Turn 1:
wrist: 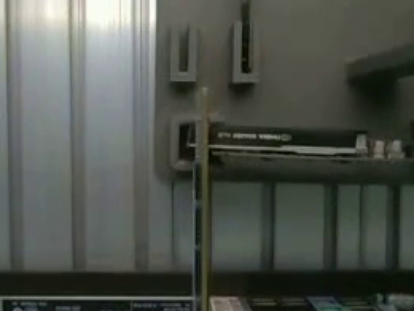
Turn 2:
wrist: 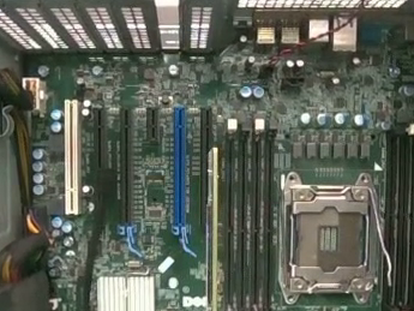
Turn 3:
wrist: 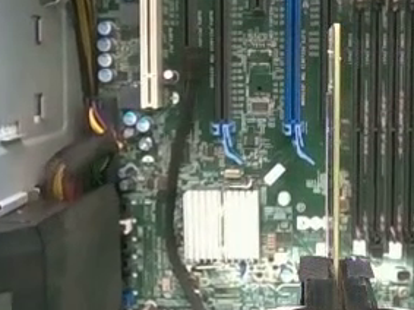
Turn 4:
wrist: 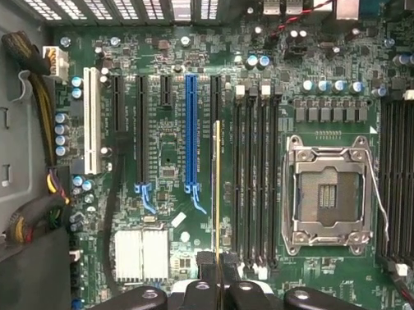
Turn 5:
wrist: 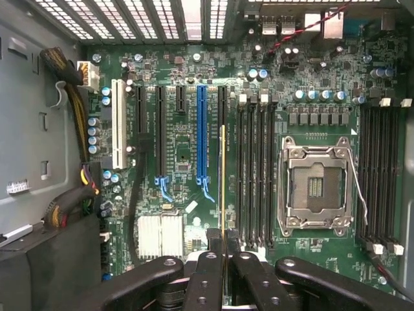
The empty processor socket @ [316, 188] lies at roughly 0.26m from the camera.
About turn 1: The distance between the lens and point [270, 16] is 0.38m.
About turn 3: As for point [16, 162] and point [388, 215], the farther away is point [388, 215].
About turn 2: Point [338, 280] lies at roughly 0.36m from the camera.
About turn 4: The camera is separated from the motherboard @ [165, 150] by 0.27m.
